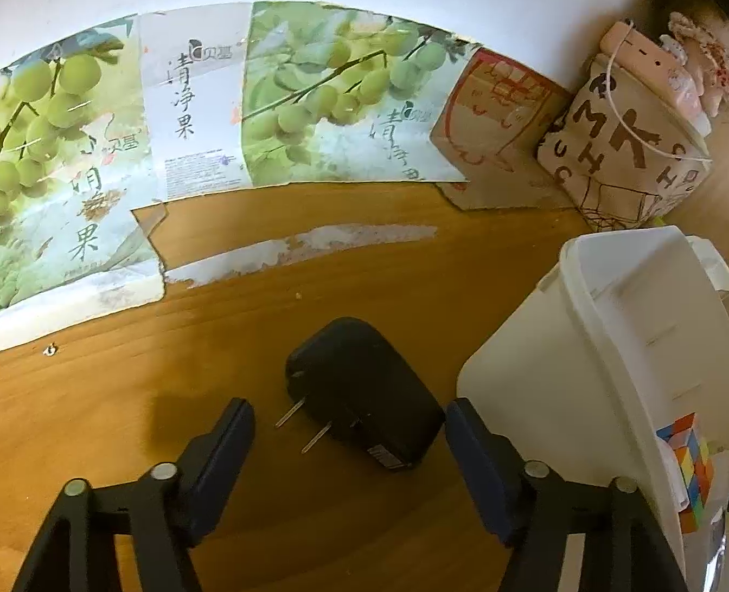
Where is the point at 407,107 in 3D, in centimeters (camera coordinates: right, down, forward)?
(3.3, -14.2, 22.0)

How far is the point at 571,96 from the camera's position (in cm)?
26.5

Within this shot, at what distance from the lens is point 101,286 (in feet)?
0.397

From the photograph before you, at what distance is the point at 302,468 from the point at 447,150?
259 millimetres

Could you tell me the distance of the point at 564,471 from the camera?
0.265 feet

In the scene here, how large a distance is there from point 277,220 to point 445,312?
101mm

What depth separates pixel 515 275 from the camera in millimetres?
203

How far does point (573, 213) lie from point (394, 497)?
314 mm

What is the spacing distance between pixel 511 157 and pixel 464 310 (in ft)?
0.738

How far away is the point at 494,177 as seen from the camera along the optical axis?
0.263 m

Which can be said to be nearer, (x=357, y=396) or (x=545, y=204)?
(x=357, y=396)

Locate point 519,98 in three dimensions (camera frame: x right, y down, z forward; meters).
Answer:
(0.148, -0.188, 0.252)

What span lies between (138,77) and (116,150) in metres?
0.049

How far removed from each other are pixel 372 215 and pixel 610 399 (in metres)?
0.158

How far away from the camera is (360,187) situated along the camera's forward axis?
0.670 ft

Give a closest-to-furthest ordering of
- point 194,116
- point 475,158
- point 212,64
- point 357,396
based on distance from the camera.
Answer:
point 357,396 → point 212,64 → point 194,116 → point 475,158

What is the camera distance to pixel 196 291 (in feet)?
0.450

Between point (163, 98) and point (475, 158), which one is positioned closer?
point (163, 98)

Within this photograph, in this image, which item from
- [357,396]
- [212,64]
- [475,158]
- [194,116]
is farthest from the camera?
[475,158]

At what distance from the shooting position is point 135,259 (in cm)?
13.4

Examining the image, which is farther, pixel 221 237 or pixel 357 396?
pixel 221 237

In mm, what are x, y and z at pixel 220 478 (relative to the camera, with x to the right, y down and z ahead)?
(-38, 49, 74)

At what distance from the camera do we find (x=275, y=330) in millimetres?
138
